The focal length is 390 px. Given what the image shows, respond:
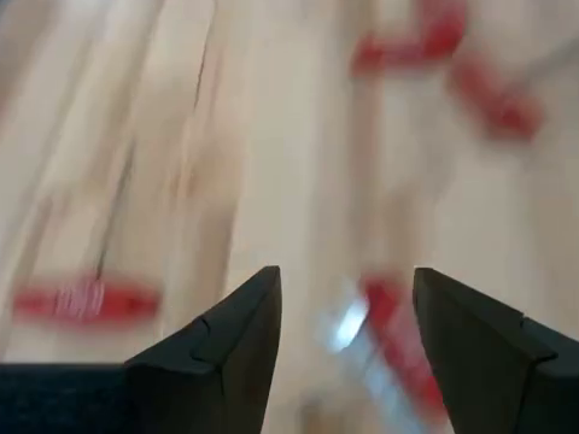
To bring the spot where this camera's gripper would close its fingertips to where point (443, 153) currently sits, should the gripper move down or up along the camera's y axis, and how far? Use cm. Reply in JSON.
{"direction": "up", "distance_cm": 6.1}

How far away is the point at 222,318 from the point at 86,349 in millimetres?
175

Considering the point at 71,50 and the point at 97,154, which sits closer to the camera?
the point at 97,154

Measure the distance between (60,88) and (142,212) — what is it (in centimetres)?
13.8

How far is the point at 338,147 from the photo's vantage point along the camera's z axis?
0.26 metres

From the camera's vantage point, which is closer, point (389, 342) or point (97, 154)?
point (389, 342)

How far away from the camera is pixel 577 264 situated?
0.21 m

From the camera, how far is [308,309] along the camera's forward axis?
0.21 meters

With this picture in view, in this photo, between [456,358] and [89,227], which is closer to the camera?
[456,358]

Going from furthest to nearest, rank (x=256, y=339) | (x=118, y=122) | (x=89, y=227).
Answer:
(x=118, y=122) > (x=89, y=227) > (x=256, y=339)

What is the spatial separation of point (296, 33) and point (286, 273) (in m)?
0.20

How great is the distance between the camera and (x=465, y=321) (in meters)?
0.07

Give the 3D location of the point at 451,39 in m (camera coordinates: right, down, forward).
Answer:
(0.128, -0.140, 0.300)

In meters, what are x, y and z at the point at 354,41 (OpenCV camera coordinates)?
(0.051, -0.139, 0.306)

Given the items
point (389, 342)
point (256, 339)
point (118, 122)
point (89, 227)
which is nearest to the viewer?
point (256, 339)

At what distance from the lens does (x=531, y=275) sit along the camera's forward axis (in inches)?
8.29

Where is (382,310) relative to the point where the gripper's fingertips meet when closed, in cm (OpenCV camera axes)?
(3.3, 3.1, 10.0)

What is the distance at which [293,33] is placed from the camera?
31.6cm

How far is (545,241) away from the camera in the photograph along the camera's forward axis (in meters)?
0.22

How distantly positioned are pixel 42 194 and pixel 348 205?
19.4cm

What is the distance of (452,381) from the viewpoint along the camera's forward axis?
0.264 ft

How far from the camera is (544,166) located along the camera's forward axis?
0.794ft

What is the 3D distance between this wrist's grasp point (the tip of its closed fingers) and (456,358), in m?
0.04

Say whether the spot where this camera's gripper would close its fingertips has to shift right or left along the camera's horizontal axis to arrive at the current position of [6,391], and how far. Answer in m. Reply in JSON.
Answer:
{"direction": "left", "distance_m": 0.043}

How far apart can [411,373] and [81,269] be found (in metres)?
0.19

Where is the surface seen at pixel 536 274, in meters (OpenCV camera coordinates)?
(0.139, 0.032, 0.211)

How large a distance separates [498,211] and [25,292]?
27.1 cm
